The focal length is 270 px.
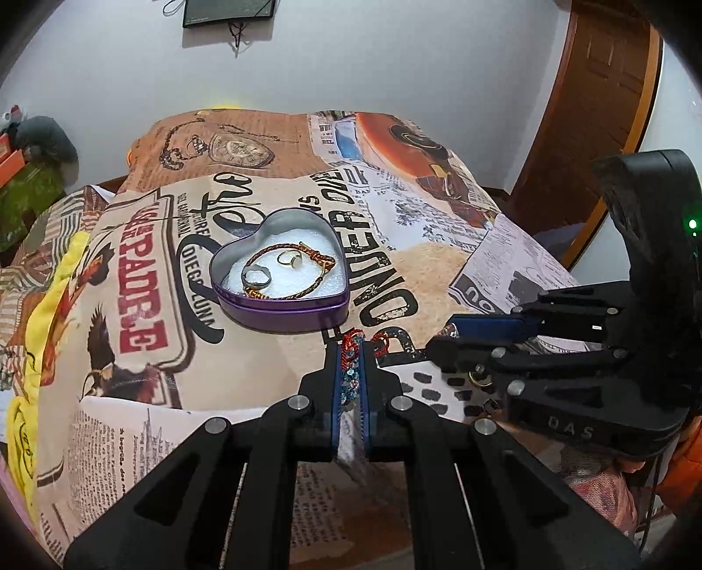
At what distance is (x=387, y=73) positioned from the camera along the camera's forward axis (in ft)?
3.539

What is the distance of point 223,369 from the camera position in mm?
155

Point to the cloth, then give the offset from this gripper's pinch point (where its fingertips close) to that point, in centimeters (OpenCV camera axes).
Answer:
(417, 281), offset (5.0, -3.6, 7.1)

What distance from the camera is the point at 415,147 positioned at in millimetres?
583

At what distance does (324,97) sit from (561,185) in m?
1.651

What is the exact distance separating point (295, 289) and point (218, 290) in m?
0.053

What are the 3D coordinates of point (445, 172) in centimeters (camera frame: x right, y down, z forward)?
(21.0, -24.7, 54.6)

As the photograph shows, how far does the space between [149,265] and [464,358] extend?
24.9 cm

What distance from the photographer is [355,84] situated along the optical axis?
1.092 meters

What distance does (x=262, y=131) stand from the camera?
52.8cm

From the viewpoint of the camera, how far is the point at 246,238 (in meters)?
0.196

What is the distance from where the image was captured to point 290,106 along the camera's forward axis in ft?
3.588

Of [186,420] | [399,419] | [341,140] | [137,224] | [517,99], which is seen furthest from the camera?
[517,99]

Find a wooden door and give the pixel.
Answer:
(592, 110)

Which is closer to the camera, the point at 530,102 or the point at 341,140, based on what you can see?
the point at 341,140

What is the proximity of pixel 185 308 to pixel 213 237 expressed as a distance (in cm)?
7.3

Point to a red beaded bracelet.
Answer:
(349, 373)

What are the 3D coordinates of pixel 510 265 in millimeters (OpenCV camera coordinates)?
(192, -21, 287)

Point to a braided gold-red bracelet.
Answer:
(303, 281)

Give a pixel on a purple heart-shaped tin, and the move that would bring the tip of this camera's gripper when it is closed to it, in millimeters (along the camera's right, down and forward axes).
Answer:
(281,314), offset (-45, -14, 39)

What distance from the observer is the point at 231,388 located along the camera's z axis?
147 mm

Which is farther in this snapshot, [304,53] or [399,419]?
[304,53]
